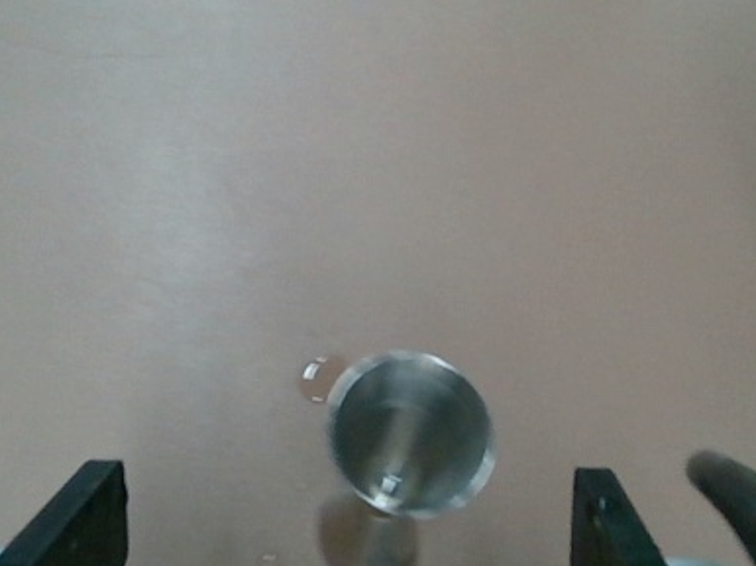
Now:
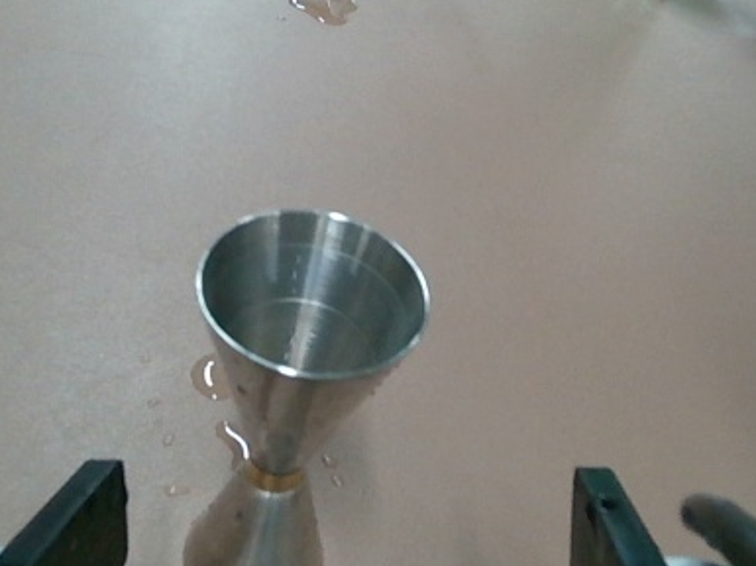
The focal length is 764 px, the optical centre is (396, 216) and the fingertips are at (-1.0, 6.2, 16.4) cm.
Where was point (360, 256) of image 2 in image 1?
[437, 380]
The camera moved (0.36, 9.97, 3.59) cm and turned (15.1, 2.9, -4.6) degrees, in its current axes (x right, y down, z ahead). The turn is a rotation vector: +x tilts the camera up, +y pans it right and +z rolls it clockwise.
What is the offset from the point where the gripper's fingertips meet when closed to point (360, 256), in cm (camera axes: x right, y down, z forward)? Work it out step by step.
Same point in image 1: (437, 380)
Lens distortion: small
Without the rotation = (437, 380) rotated by (-15.1, -2.9, 4.6) degrees = (377, 610)
Shift in y = 610 − 256 = 354 px
Pixels from centre = 610 − 216 = 394 px
Depth = (focal length × move down − pixels from centre × move ahead) / shift = (764 × 9.97 − 394 × 3.59) / 354 = (7617.08 − 1414.46) / 354 = 6202.62 / 354 = 17.5 cm
Right of the camera = (x − centre x) × depth / focal length = (360 − 396) × 17.5 / 764 = -0.8 cm
Down from the camera = (y − centre y) × depth / focal length = (256 − 216) × 17.5 / 764 = 0.9 cm
From the fingertips = (right, down, depth) − fingertips = (-0.8, 0.9, 17.5) − (-1.0, 6.2, 16.4) = (0.2, -5.3, 1.1) cm
Between the fingers? no
